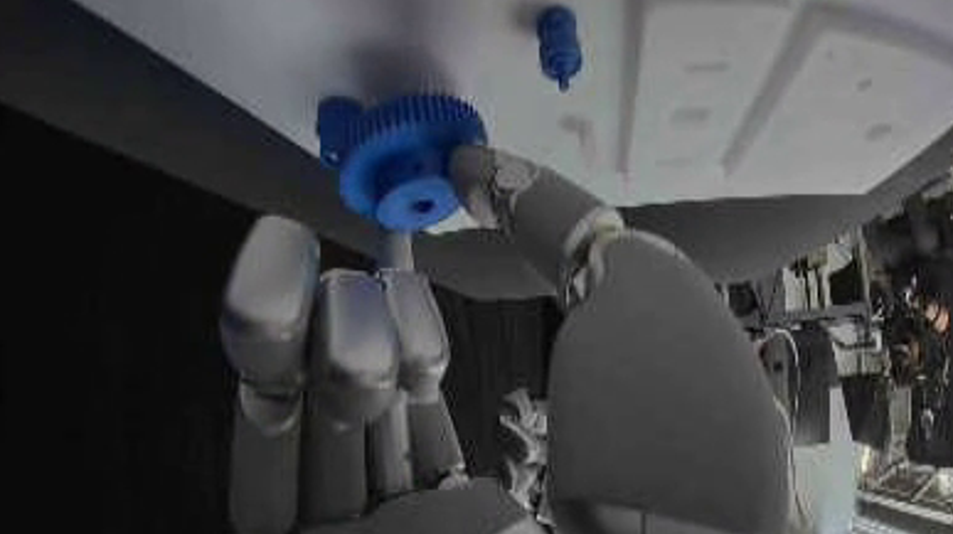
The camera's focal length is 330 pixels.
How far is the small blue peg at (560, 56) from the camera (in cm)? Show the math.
Real size ~ 2.3 cm
Edges: (553, 6), (566, 89)
Apparent size = sqrt((566 - 553)**2 + (89 - 6)**2) = 84 px
Distance from the camera = focal length * real size / apparent size = 330 * 2.3 / 84 = 9.0 cm
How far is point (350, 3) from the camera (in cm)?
8.6
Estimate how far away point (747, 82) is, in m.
0.09
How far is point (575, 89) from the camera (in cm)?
12.3
